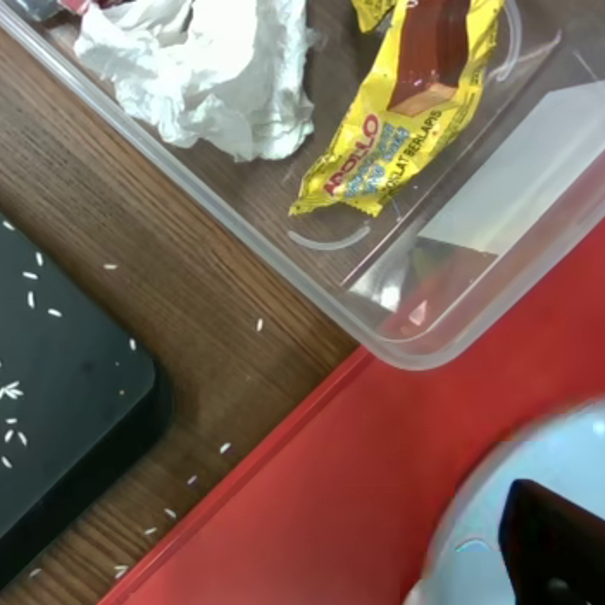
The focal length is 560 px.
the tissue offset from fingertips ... Left 10 millimeters; up 66 millimeters; forward 127 millimeters.
